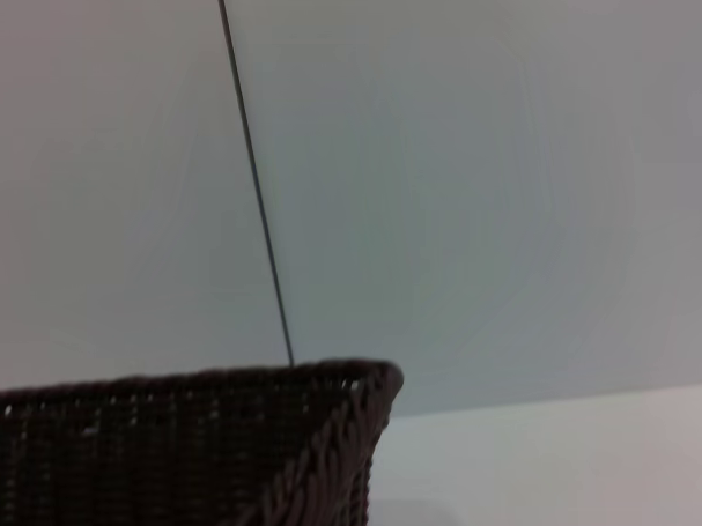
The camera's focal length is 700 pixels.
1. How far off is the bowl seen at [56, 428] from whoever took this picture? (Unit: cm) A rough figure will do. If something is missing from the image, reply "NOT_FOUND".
NOT_FOUND
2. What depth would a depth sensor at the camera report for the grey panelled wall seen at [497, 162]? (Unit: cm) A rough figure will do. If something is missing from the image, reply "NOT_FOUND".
53
